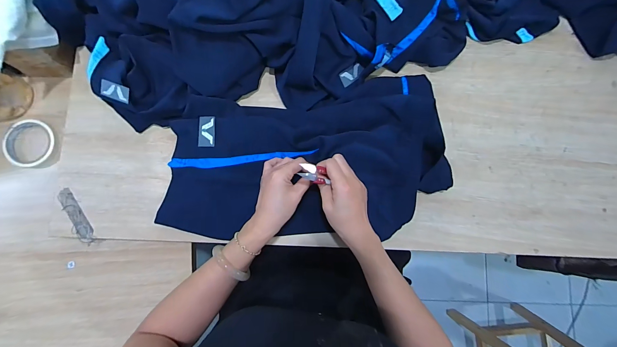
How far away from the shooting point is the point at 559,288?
1264 millimetres

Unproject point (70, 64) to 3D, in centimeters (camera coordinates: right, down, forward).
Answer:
(-46.1, -21.1, 53.9)

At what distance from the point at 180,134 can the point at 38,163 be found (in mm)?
302

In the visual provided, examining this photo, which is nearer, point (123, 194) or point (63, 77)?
point (123, 194)

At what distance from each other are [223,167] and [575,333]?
1.691 m

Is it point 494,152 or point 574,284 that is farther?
point 574,284

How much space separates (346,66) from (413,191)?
0.841 feet

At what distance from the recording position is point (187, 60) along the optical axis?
19.23 inches

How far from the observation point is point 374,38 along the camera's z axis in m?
0.478

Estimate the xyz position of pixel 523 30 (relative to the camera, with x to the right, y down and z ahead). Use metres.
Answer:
(0.440, -0.294, 0.569)

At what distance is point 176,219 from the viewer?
18.80 inches

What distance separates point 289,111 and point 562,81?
55.9cm

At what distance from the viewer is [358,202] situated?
1.293 ft

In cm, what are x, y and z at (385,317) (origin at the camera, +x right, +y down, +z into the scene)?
(11.4, 21.4, 41.2)

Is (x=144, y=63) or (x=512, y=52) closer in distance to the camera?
(x=144, y=63)

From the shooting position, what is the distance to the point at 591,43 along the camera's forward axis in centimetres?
56.5

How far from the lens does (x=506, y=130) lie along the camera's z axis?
1.820 ft

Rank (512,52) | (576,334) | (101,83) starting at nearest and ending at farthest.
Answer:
(101,83), (512,52), (576,334)

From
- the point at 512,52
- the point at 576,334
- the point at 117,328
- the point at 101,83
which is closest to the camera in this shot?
the point at 101,83

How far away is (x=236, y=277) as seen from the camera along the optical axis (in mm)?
408

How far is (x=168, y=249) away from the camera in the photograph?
0.533 meters

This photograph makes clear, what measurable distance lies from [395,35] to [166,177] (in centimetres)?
49.1

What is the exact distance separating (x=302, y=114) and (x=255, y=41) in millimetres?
149
